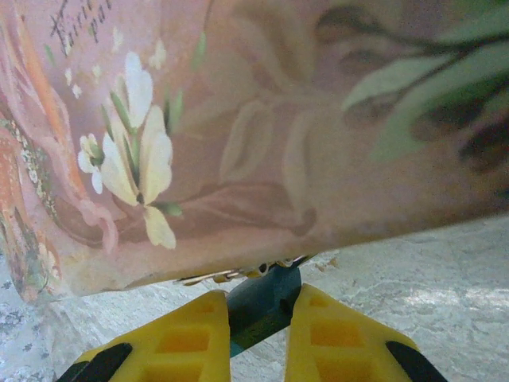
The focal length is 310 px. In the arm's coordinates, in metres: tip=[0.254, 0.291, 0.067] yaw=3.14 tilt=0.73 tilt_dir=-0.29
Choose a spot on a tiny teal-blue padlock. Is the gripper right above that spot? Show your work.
Tiny teal-blue padlock: at (258, 311)
Spot straight below the gripper: (337, 251)
Offset right in the picture ≈ 0.006 m, ignoring height (the point only appears left of the landing spot because of the viewpoint)
Offset up in the picture ≈ 0.006 m, ignoring height (the point only appears below the landing spot because of the viewpoint)
Picture right, in the arm's axes = (cos(yaw), sin(yaw)) = (cos(3.14), sin(3.14)) = (-1.000, 0.002)
Picture up, in the arm's axes = (-sin(yaw), cos(yaw)) = (-0.002, -1.000)
Move = offset right · picture right + offset up · picture up = 0.006 · (-1.000, 0.002) + 0.006 · (-0.002, -1.000) = (-0.006, -0.006) m
Target = tip + move = (0.254, 0.291) + (-0.006, -0.006) = (0.248, 0.285) m
Length of the move = √((-0.006)² + (-0.006)²) = 0.008 m
Lined up (within 0.02 m)? 0.008 < 0.02, so yes
